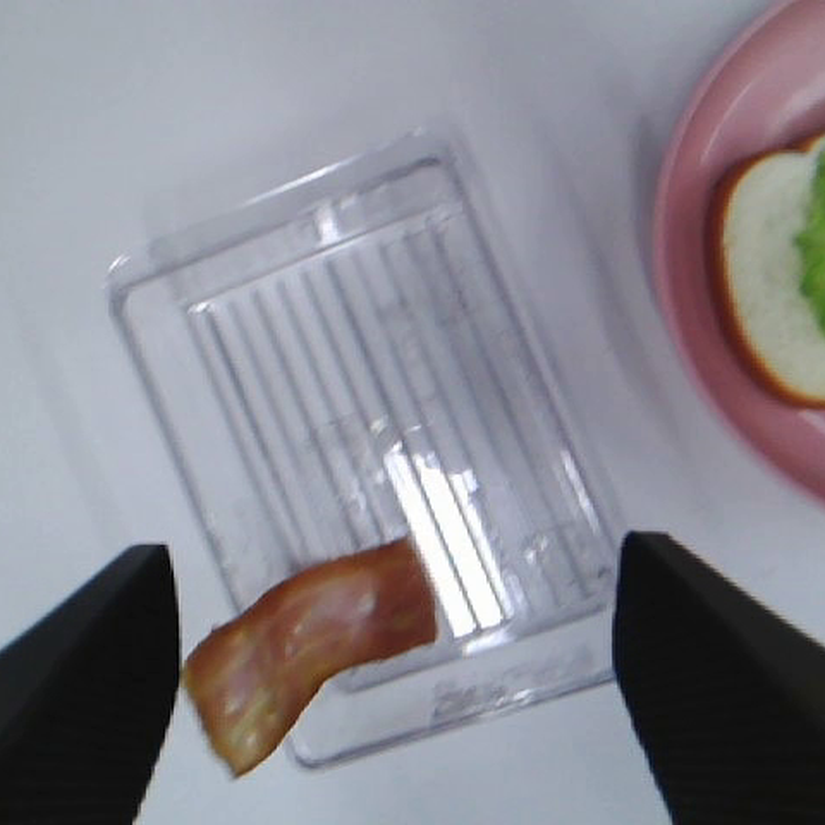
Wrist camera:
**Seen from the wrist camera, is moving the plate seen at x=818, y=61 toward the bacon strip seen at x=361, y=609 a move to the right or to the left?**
left

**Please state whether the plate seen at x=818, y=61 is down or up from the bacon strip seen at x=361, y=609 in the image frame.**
up

